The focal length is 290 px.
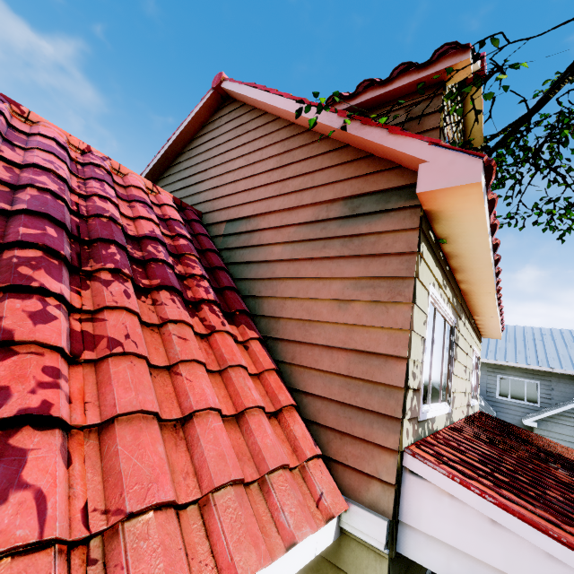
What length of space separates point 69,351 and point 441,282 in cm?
377

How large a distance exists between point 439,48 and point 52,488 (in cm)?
517

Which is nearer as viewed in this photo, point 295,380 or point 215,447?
point 215,447

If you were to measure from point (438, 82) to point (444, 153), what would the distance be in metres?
1.88

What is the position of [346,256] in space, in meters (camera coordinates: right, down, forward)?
(0.66, -0.33, 3.18)

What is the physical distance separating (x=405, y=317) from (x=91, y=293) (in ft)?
8.48

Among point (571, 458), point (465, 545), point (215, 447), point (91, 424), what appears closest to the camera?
point (91, 424)

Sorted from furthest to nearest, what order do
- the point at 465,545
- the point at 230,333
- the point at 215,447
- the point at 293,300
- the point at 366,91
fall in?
the point at 366,91 > the point at 293,300 > the point at 230,333 > the point at 465,545 > the point at 215,447

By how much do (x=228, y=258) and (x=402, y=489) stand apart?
3.46 metres

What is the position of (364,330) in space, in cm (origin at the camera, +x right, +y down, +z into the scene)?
(76, 43, 281)

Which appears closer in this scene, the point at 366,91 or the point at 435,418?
the point at 435,418

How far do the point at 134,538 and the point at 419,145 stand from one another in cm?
343

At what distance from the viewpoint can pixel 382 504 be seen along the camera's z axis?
2.30 meters

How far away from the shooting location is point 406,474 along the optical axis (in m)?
2.31

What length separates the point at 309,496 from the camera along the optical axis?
2.23 meters

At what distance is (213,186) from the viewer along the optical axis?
528cm

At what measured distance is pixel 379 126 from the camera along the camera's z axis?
3.06 m

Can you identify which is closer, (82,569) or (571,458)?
(82,569)

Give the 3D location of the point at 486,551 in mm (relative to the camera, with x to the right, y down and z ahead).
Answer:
(1337, 1770, 1923)

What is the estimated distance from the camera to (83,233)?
256cm

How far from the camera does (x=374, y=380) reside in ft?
8.55

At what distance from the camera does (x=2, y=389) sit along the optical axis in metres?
1.27

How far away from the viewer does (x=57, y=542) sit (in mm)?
1096
